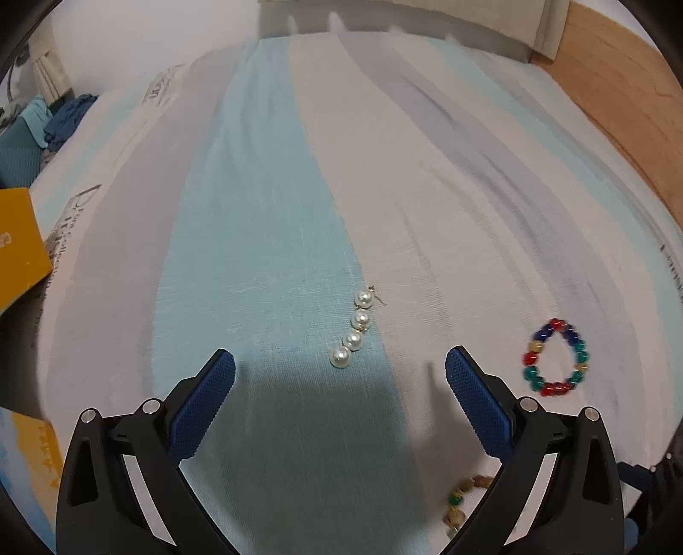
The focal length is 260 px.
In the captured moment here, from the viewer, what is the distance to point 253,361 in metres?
0.139

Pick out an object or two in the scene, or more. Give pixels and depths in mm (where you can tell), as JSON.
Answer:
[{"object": "striped bedsheet", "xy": [265, 214], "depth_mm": 200}, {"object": "multicoloured bracelet", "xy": [555, 357]}, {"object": "yellow box", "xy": [17, 243]}]

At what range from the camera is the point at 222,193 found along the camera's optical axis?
215 mm

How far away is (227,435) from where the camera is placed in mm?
117

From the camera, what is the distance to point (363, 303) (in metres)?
0.157

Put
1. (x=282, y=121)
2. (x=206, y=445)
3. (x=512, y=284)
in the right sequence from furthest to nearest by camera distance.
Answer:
(x=282, y=121) > (x=512, y=284) > (x=206, y=445)

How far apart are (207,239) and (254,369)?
0.111 m

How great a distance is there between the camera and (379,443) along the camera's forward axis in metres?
0.118

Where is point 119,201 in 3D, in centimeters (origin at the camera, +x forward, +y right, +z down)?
(22.0, -26.1, -9.4)

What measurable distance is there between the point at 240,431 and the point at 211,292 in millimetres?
91

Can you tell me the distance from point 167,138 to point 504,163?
477 millimetres

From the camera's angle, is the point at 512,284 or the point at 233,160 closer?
the point at 512,284

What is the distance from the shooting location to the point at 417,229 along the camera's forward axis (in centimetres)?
19.2

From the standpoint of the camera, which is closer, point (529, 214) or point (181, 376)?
point (181, 376)

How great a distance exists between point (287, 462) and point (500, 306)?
0.546 feet

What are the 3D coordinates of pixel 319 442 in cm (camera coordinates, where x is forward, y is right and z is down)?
(11.8, -1.1, 8.4)

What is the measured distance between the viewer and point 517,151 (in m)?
0.287

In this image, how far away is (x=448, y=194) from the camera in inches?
8.56
